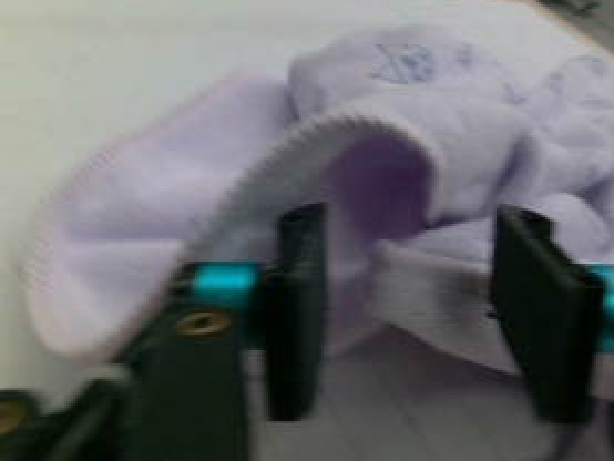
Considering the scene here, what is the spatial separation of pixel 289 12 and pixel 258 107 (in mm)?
146

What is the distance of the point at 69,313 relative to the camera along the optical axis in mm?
107

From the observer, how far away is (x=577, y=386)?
0.069 metres

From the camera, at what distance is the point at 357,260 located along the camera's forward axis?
0.117m

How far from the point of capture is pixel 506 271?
89 mm

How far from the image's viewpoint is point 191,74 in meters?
0.234

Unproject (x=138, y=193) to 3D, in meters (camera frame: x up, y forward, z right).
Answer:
(0.011, 0.143, -0.048)

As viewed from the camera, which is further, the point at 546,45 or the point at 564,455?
the point at 546,45

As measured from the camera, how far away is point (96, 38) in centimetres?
23.5

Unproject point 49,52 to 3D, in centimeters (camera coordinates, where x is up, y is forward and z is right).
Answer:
(7.7, 21.9, -11.0)

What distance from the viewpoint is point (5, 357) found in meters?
0.131

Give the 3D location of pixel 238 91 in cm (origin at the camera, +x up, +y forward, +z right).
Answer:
(5.4, 19.2, -2.6)

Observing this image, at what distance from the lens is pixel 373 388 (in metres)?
0.146

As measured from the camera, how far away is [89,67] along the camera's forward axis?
21.9 cm

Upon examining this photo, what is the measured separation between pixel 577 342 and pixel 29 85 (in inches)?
8.40

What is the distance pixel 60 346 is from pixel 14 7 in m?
0.204

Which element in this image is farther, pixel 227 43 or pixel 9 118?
pixel 227 43

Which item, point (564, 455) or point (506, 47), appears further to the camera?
point (506, 47)

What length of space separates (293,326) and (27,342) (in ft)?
0.307

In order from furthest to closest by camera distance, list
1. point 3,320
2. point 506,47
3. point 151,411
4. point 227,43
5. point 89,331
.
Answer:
point 506,47 → point 227,43 → point 3,320 → point 89,331 → point 151,411

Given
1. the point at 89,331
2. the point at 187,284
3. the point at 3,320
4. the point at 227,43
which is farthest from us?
the point at 227,43

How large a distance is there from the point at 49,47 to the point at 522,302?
0.736ft
